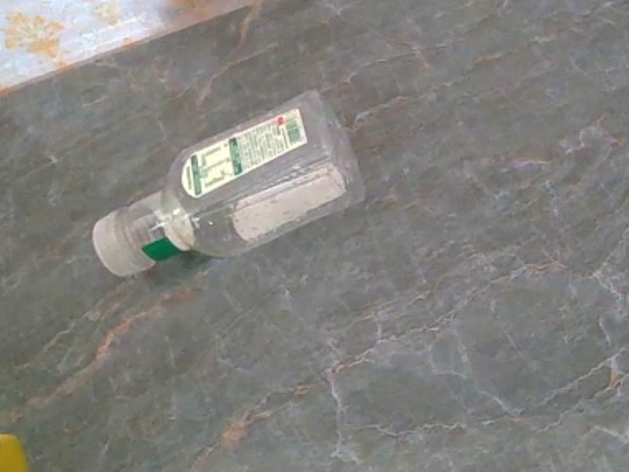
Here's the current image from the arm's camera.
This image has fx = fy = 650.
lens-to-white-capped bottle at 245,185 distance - 0.354 metres
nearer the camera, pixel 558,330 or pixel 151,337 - pixel 558,330
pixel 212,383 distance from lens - 0.369 metres
